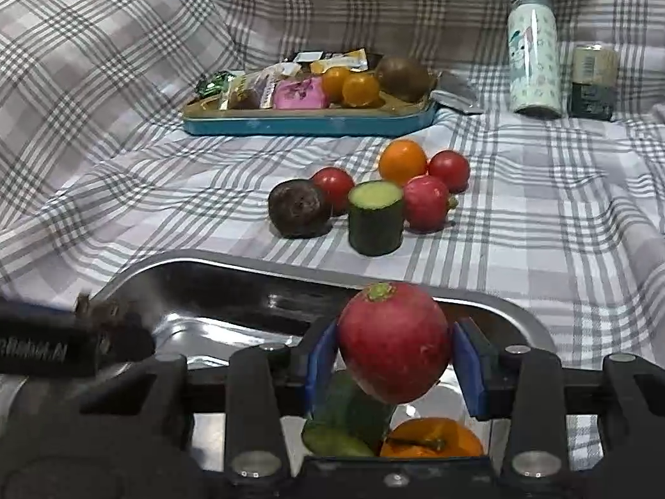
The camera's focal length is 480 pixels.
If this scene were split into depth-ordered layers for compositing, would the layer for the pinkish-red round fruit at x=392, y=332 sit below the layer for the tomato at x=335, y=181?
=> no
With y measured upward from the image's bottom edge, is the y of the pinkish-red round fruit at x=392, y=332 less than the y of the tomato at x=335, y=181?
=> yes
